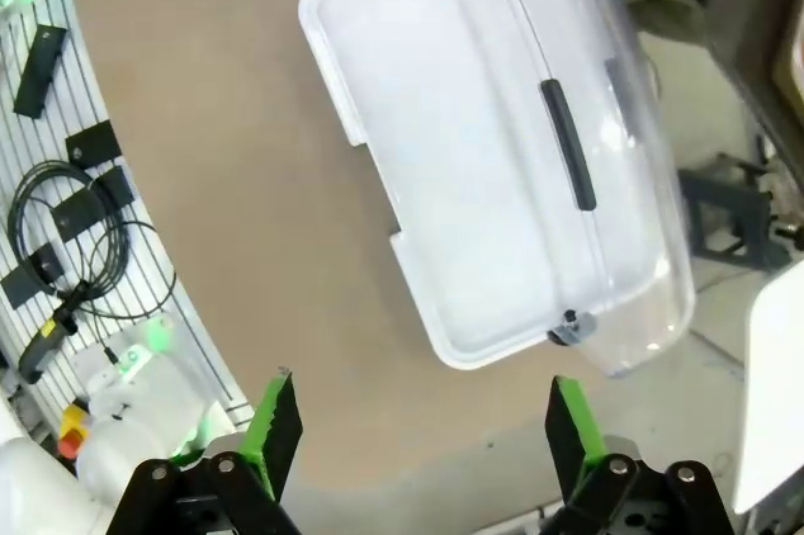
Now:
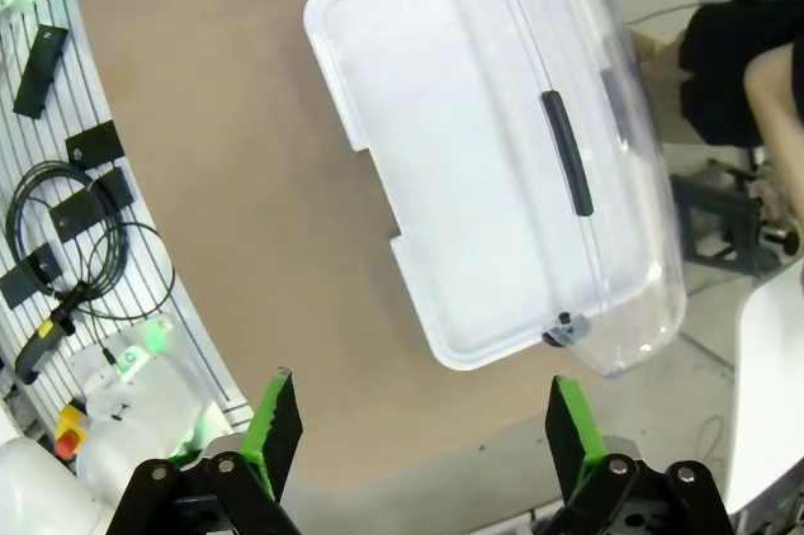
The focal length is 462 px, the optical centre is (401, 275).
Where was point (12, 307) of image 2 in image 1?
[15, 307]
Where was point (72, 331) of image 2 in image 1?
[75, 330]
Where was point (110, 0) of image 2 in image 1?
out of view
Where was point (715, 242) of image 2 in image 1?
[725, 237]
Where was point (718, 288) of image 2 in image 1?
[728, 284]
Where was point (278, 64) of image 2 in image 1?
[274, 59]
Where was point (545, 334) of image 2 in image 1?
[550, 332]
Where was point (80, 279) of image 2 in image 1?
[82, 278]
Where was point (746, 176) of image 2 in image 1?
[756, 170]
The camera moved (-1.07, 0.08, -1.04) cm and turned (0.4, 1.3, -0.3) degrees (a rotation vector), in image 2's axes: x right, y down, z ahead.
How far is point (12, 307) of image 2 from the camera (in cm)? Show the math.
In image 1: (15, 307)
Lens distortion: too large to triangulate
Estimated depth ≈ 59.3 cm
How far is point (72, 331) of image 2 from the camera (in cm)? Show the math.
In image 1: (75, 330)
Lens distortion: too large to triangulate
Estimated depth ≈ 60.4 cm
